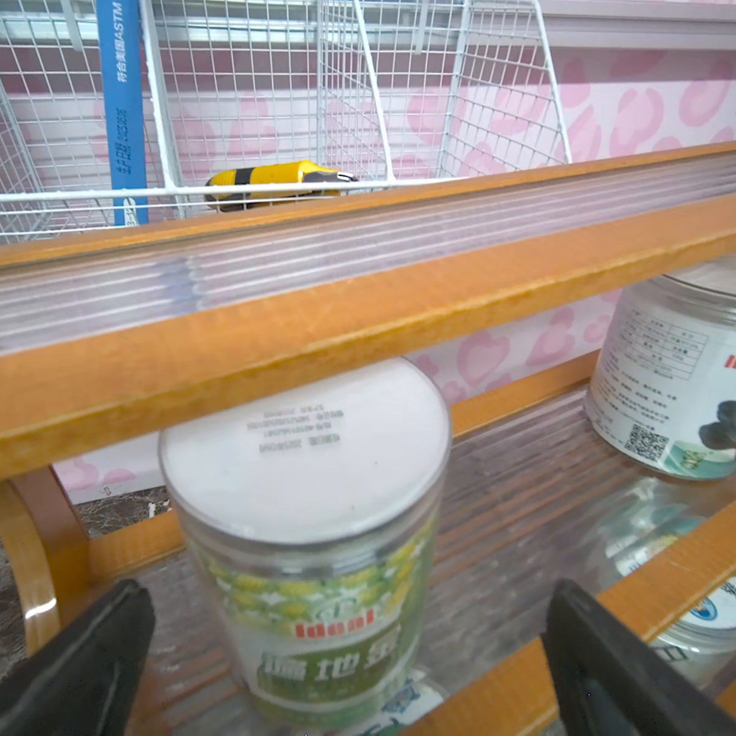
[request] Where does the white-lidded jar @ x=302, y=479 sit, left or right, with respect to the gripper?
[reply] left
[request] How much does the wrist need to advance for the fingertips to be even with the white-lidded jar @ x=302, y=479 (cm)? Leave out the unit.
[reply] 1.6
